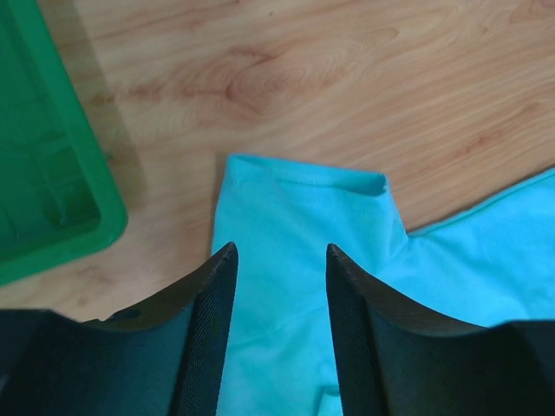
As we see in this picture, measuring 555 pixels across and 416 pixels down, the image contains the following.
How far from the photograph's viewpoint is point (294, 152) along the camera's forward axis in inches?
10.28

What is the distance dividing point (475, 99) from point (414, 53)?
72 mm

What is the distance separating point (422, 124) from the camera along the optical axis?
28.7cm

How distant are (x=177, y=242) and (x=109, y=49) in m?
0.138

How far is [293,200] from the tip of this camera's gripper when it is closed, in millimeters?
115

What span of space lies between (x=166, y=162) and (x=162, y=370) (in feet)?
0.650

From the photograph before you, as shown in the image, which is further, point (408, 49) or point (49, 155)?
point (408, 49)

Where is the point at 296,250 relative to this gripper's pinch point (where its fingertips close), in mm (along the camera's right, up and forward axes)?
(11, -11, 114)

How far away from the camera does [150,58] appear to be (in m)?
0.231

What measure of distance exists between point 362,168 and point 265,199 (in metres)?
0.086

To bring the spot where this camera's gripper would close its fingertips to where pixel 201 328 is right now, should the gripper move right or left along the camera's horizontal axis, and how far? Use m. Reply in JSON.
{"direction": "left", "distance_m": 0.020}

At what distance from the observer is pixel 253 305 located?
25.8 centimetres

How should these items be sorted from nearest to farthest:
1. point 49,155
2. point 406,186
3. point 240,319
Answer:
point 49,155 < point 240,319 < point 406,186

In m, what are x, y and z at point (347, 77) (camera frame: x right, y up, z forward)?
(0.051, 0.105, 0.267)

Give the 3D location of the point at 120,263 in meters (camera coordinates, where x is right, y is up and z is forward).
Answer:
(-0.115, -0.038, 0.236)

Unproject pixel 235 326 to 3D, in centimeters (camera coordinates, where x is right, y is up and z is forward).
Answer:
(-3.6, -8.7, 25.4)

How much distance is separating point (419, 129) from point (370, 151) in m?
0.049

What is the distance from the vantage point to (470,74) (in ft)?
0.967

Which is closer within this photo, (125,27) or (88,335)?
(88,335)

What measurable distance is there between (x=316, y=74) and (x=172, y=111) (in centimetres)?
11.3

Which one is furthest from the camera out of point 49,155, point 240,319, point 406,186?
point 406,186

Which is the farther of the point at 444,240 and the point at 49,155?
the point at 444,240

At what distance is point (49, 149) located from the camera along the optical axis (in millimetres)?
218

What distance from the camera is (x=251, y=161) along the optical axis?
0.249 metres

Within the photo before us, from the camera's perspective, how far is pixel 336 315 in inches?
4.85

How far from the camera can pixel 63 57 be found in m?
0.218

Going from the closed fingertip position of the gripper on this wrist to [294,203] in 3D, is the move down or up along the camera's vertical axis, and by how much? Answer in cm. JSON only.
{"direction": "up", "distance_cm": 2.6}
